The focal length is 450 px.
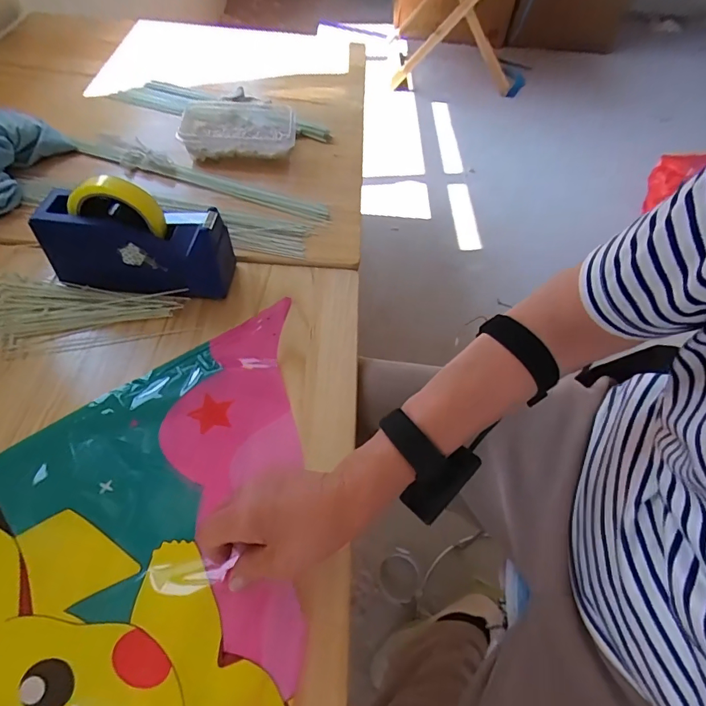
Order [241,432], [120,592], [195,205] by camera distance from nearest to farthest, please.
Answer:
[120,592] < [241,432] < [195,205]

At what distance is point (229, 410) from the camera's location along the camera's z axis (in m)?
0.468

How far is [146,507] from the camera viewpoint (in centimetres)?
40.5

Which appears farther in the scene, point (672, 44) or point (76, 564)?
point (672, 44)

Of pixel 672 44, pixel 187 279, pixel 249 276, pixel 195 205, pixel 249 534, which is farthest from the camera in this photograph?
pixel 672 44

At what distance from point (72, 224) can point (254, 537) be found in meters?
0.392

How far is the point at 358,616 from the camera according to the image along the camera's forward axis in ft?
2.646

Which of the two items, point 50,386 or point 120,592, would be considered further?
point 50,386

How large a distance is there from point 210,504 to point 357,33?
267.3cm

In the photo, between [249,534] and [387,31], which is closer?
[249,534]

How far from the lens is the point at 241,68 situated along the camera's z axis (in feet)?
3.848

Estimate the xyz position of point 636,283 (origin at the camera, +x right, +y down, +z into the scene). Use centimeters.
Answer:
(16.5, -4.1, 26.0)

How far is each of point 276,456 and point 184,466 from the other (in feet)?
0.288

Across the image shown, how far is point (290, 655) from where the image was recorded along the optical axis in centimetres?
33.9

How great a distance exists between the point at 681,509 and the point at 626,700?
15.8cm

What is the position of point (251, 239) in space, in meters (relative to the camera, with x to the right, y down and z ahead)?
(-0.139, -0.156, 0.614)

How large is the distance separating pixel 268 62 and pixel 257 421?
1.042 meters

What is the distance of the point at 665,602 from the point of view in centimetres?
28.9

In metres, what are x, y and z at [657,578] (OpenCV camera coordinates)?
(0.201, 0.149, 0.295)

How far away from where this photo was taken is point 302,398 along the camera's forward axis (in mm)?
482

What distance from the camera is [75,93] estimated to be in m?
0.859

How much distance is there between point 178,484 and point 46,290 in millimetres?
300

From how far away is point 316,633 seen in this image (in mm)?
343
